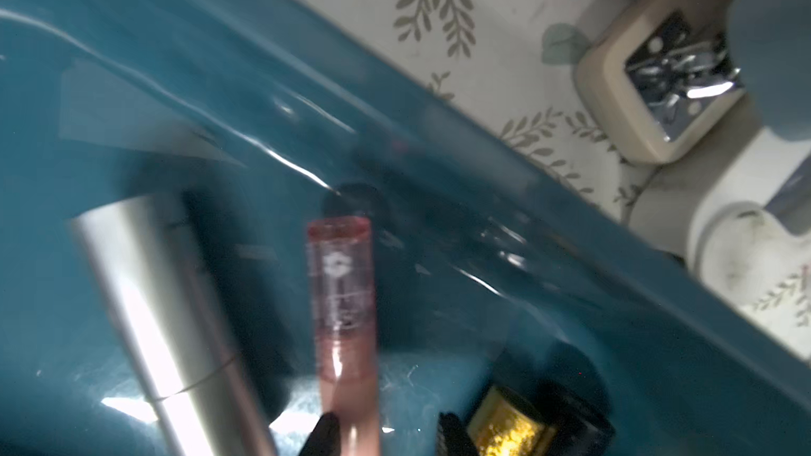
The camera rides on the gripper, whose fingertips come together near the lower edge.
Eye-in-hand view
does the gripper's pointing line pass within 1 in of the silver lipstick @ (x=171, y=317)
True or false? False.
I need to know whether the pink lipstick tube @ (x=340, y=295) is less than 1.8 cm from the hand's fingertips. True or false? False.
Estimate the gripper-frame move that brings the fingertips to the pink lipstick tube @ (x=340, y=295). 0.6 in to the left, 1.4 in up, 0.4 in forward.
